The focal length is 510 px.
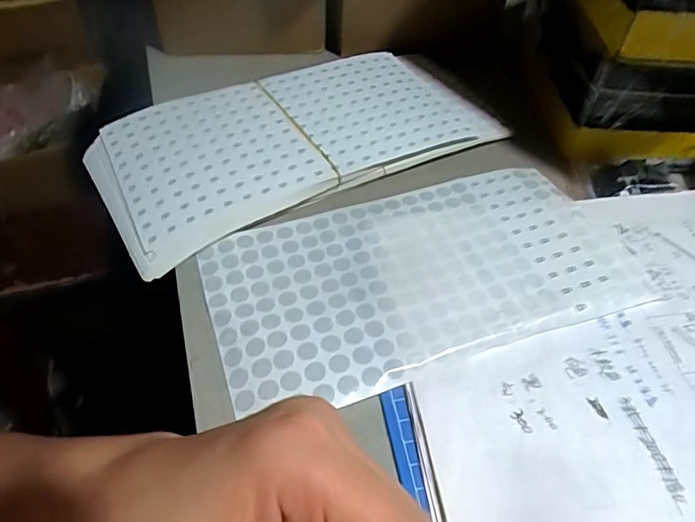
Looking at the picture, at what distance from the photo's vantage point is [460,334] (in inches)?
9.86

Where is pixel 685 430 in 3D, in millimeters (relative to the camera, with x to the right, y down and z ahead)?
(151, 76, 227)

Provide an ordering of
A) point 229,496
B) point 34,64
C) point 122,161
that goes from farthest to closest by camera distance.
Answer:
point 34,64
point 122,161
point 229,496

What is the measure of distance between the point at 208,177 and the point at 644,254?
26.3 cm

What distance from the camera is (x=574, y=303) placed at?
26.3 centimetres

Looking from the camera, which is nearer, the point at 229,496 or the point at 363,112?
the point at 229,496

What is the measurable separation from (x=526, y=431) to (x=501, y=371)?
0.030 metres

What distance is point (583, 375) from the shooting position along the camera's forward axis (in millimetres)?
245

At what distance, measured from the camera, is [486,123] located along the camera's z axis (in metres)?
0.364

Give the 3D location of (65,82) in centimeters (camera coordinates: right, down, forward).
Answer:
(-56.1, -35.5, 101.3)

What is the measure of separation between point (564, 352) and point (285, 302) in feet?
0.470

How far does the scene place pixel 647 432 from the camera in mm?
227

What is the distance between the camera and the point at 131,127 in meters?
0.355

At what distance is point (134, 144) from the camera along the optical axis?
344 mm

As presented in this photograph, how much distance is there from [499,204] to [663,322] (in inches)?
4.32

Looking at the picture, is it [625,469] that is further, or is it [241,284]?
[241,284]

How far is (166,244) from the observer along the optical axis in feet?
0.952

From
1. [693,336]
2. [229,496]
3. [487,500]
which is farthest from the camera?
[693,336]

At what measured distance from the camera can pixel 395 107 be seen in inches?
14.24

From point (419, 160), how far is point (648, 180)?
0.148 meters

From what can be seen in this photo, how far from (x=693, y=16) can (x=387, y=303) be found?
0.229m

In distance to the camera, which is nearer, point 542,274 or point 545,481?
point 545,481

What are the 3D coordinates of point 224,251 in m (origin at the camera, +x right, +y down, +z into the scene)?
(-0.071, -0.006, 0.295)
